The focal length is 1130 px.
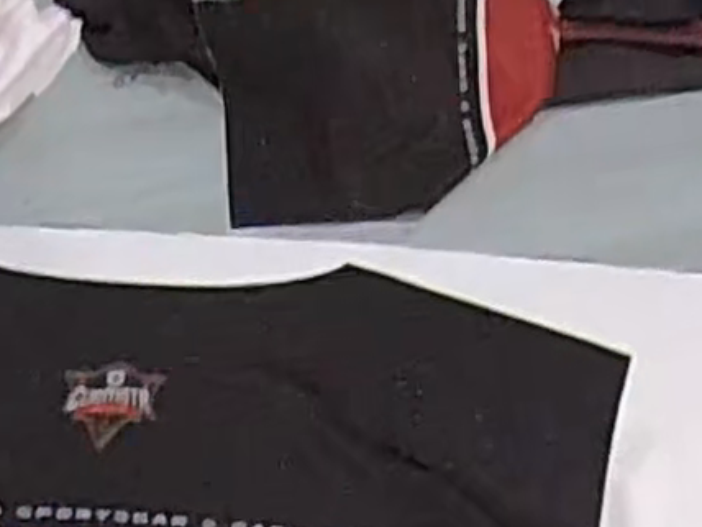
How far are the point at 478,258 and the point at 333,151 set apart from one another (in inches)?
4.16

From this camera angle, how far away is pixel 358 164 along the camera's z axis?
0.60 meters

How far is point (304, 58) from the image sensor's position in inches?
24.99

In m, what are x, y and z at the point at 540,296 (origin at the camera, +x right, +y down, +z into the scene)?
(0.093, 0.016, 0.552)

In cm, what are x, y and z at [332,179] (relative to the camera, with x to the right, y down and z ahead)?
(-1.0, -4.4, 59.9)

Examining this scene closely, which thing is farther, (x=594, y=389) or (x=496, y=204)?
(x=496, y=204)

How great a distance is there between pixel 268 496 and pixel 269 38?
276mm

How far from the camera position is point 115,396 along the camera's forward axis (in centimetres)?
50.2

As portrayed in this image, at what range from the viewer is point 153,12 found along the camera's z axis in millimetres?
649

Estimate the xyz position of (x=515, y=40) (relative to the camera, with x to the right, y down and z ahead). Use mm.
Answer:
(95, -128, 644)

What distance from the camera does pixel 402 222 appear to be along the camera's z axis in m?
0.58

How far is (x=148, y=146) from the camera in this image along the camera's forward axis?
2.005ft

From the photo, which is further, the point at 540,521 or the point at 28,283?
the point at 28,283

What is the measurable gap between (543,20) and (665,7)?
0.335ft

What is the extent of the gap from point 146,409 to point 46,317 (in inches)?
2.77

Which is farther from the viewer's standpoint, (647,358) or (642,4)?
(642,4)

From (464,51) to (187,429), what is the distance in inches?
10.86

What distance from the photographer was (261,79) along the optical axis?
629 millimetres

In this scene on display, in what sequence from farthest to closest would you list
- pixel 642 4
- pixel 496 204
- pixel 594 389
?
pixel 642 4 > pixel 496 204 > pixel 594 389

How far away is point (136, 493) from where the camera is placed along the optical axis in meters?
0.47

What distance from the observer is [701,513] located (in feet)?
1.54

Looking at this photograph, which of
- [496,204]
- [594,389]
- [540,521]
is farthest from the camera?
[496,204]

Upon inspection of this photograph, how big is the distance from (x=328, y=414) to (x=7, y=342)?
0.15m
